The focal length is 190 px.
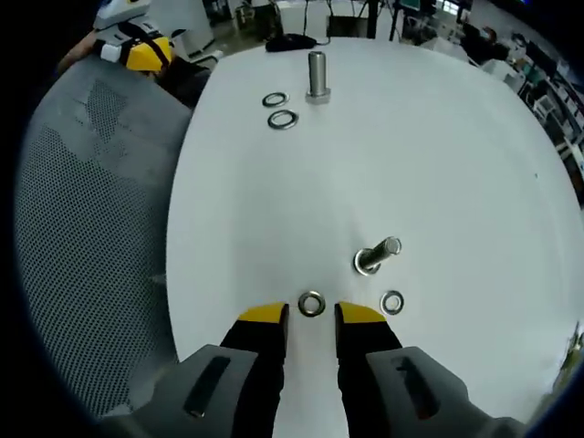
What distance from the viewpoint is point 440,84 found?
0.23m

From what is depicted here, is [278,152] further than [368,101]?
No

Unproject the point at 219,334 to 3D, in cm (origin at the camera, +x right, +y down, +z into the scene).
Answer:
(-6.8, 9.3, 12.6)

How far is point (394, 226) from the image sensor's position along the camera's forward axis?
0.15m

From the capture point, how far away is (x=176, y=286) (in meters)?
0.14

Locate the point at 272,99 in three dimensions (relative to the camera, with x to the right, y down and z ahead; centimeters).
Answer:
(-4.0, -15.9, 22.0)

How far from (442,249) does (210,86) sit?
0.43m

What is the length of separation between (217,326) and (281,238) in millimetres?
92

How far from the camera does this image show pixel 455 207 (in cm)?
14.8

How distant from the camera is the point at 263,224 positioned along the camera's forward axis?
0.16m

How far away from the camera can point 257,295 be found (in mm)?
137

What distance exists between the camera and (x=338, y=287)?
135 millimetres

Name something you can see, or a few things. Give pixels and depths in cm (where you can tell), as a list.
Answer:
- grey mesh chair (91, 228)
- white table (438, 164): 16.7 cm
- upright threaded stud (317, 75): 17.4 cm
- small washer (311, 304): 13.2 cm
- black mouse (292, 41)

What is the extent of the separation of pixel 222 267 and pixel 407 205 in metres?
0.17

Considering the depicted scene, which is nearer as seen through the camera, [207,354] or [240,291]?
[207,354]

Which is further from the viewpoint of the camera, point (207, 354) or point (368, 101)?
point (368, 101)

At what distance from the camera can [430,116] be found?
7.71 inches

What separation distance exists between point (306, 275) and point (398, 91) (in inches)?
11.16
